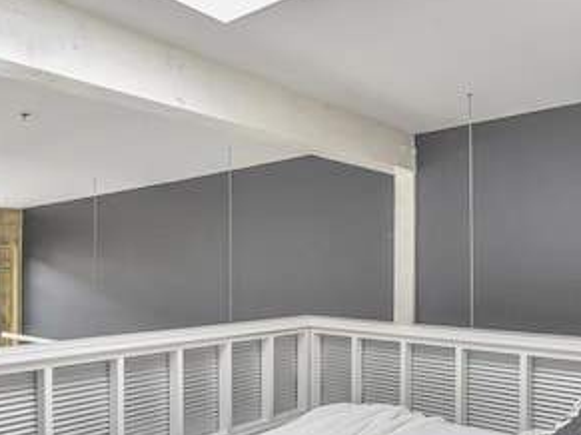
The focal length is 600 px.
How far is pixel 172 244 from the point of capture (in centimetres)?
691

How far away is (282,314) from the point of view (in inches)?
224

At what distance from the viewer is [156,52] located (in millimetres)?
2912

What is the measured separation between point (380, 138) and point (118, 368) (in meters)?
2.43

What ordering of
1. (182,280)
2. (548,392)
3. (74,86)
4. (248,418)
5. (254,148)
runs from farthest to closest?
(182,280) → (254,148) → (248,418) → (548,392) → (74,86)

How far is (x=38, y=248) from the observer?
30.3 ft

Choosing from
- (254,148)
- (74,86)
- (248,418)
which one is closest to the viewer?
(74,86)

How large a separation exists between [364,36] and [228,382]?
2130 millimetres

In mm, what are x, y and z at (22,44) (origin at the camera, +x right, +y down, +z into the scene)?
(-1015, -644, 2381)

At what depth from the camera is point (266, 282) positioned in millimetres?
5865

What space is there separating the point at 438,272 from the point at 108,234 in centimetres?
483

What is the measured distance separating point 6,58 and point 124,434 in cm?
193

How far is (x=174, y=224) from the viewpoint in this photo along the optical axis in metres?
6.92

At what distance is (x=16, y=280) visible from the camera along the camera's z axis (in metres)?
9.43

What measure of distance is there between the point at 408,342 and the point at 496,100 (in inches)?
64.0

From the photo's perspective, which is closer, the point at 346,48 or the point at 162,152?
the point at 346,48

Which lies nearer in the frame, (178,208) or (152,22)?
(152,22)

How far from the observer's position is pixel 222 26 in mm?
2797

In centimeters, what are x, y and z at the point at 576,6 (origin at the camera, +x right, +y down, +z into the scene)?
(117, -85, 256)

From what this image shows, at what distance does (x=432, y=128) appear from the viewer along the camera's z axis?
457 centimetres

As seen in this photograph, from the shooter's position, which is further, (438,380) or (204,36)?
(438,380)

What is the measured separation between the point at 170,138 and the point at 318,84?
179 centimetres

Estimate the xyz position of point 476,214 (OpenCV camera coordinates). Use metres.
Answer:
(1.35, -0.01, 4.37)
